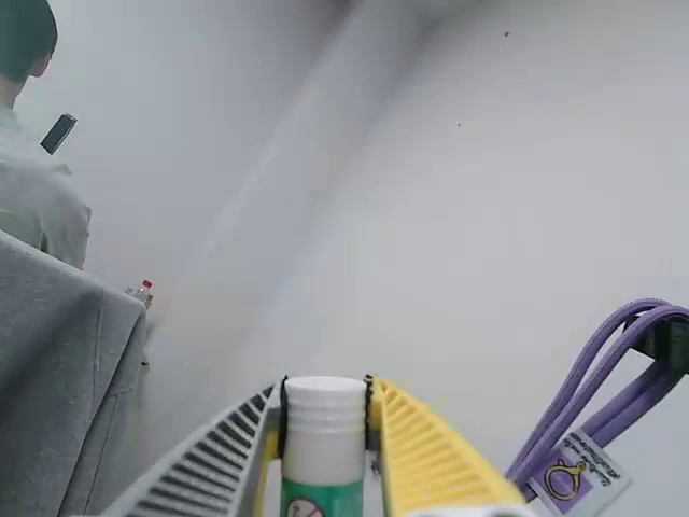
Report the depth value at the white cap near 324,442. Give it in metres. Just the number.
0.14
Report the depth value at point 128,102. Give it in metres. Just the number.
1.80
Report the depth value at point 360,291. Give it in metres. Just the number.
1.38
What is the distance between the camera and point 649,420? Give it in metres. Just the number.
0.70
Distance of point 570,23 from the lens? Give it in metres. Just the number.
1.33
